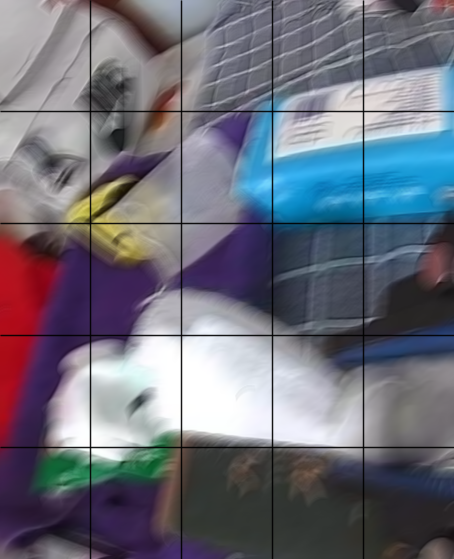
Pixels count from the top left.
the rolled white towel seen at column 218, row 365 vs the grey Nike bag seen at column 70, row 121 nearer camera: The rolled white towel
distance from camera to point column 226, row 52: 580 mm
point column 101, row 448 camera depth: 298 mm
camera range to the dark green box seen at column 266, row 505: 199 mm
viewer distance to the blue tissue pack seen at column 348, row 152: 285 mm
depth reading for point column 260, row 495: 203 mm
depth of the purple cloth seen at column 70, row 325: 433 mm
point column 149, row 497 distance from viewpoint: 305 mm
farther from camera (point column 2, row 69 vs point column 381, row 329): Point column 2, row 69
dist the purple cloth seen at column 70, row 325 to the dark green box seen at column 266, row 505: 287 mm
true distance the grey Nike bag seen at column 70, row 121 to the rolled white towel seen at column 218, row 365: 442 mm
